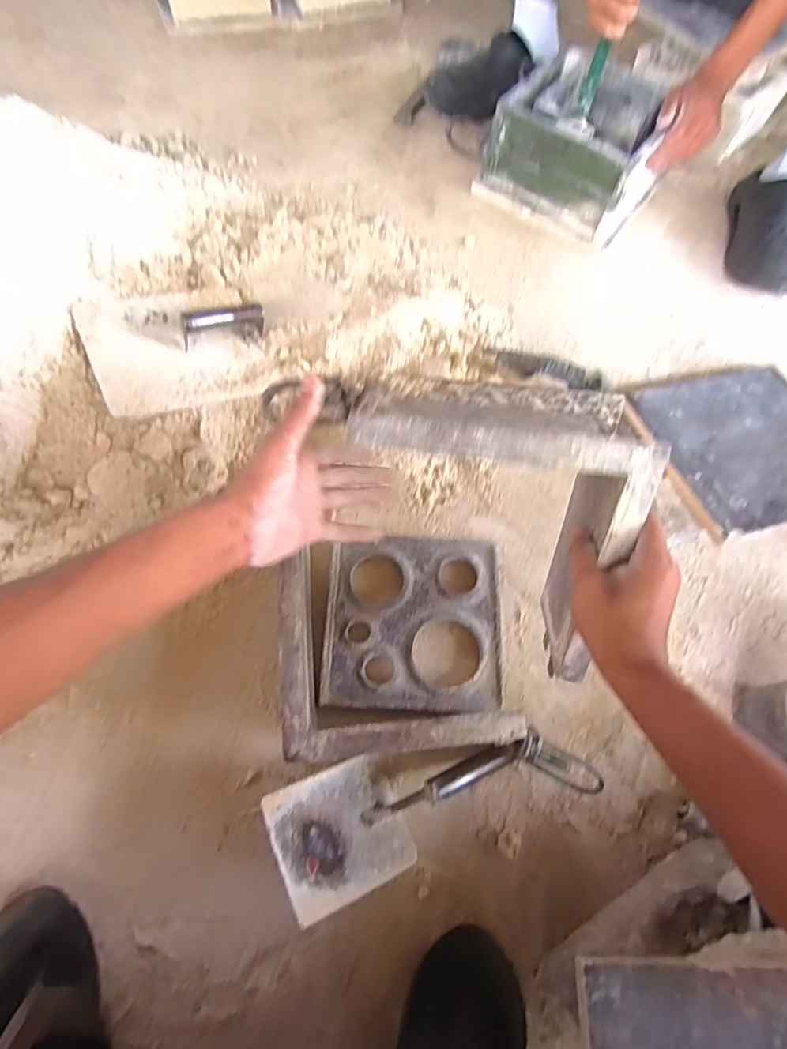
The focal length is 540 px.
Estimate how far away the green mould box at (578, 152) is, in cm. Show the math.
Opposite edges: (614, 63), (544, 228)
Actual span ≈ 28.3 cm
Span in the image = sqrt((614 - 544)^2 + (228 - 63)^2) = 179 px
Depth = focal length * actual span / span in the image = 540 * 28.3 / 179 = 85.4 cm
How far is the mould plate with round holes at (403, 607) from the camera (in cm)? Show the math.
Opposite edges: (323, 625), (500, 625)
Actual span ≈ 20.5 cm
Span in the image = 500 - 323 = 177 px
Depth = focal length * actual span / span in the image = 540 * 20.5 / 177 = 62.5 cm
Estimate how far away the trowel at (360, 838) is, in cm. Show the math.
Opposite edges: (270, 847), (487, 750)
Actual span ≈ 23.3 cm
Span in the image = sqrt((487 - 270)^2 + (847 - 750)^2) = 238 px
Depth = focal length * actual span / span in the image = 540 * 23.3 / 238 = 52.9 cm
